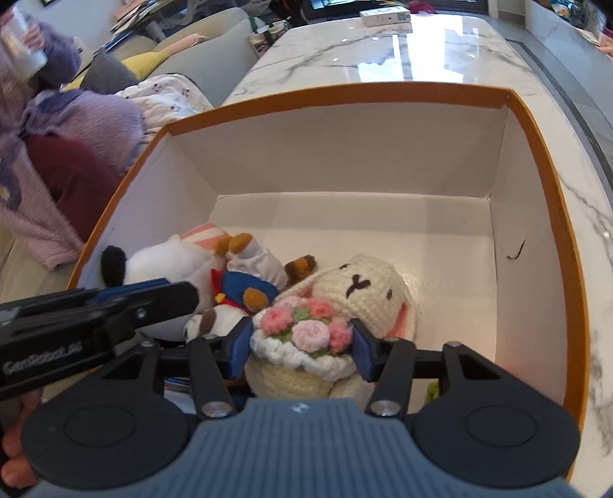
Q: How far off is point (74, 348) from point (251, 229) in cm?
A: 21.5 centimeters.
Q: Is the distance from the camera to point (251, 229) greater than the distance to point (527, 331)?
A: Yes.
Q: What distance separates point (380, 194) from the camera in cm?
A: 25.4 centimeters.
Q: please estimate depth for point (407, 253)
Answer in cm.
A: 22.0 centimeters.
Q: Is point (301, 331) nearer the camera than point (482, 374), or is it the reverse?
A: Point (482, 374).
